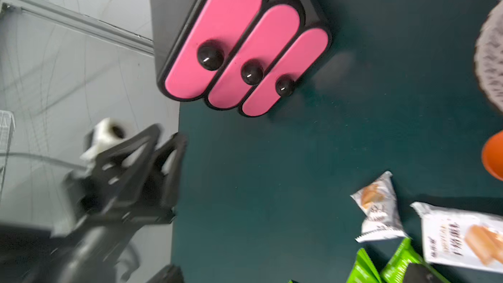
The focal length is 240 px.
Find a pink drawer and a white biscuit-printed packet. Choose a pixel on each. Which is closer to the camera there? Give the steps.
Pink drawer: pixel (275, 30), depth ≈ 30.5 cm
White biscuit-printed packet: pixel (376, 198), depth ≈ 25.7 cm
Compare the depths: 25.7 < 30.5
Closer: white biscuit-printed packet
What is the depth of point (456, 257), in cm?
21.4
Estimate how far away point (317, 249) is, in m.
0.328
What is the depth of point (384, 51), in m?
0.301
